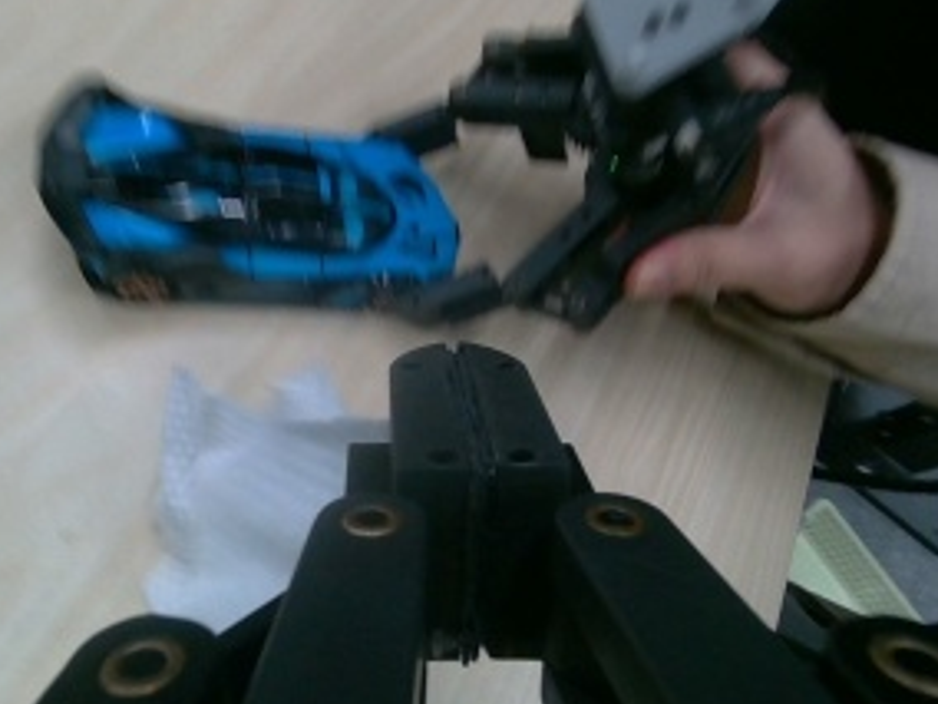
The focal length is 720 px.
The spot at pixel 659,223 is 0.08 meters above the work surface.
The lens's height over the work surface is 0.23 meters.
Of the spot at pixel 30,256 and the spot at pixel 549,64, the spot at pixel 30,256 is lower.
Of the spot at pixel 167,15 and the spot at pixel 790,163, the spot at pixel 167,15 is lower.
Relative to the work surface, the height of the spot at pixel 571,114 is 0.07 meters.
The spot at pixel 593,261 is 0.06 meters above the work surface.
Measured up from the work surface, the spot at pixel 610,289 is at 0.06 meters.
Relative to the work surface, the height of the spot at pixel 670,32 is 0.13 meters.
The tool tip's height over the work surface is 0.13 meters.
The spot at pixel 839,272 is 0.09 meters above the work surface.
